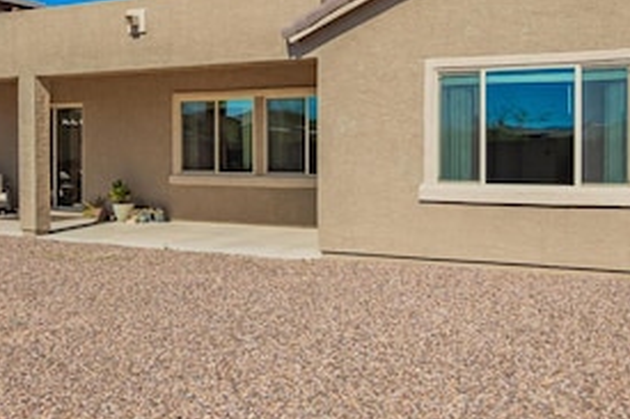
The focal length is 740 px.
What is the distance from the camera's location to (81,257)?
40.1 feet

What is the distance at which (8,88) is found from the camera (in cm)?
1913

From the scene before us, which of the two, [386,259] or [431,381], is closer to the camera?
[431,381]

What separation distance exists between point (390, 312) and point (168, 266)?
4.24 metres

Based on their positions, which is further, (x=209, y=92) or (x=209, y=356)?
(x=209, y=92)

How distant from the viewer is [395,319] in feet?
26.3

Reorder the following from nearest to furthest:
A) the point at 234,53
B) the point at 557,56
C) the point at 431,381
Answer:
the point at 431,381 < the point at 557,56 < the point at 234,53

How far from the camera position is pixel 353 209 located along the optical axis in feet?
37.2

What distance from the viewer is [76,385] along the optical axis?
584cm

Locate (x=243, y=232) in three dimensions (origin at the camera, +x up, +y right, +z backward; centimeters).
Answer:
(-42, -142, -1472)

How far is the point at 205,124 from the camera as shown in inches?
626

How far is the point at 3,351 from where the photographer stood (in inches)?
268

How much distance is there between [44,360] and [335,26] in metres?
6.82

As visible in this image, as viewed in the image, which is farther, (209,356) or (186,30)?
(186,30)

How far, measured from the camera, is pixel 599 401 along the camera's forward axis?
549 centimetres

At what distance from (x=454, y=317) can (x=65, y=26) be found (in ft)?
33.2

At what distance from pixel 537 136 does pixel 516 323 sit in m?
3.33

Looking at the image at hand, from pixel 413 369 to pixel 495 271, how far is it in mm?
4587

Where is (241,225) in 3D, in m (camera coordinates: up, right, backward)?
(-0.31, -1.56, -15.69)

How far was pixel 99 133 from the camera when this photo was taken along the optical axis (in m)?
17.2

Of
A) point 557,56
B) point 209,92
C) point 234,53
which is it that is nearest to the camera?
point 557,56

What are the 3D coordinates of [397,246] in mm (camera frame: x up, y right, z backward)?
(-520, 1222, -11096)

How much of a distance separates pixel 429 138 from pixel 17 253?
7.41m
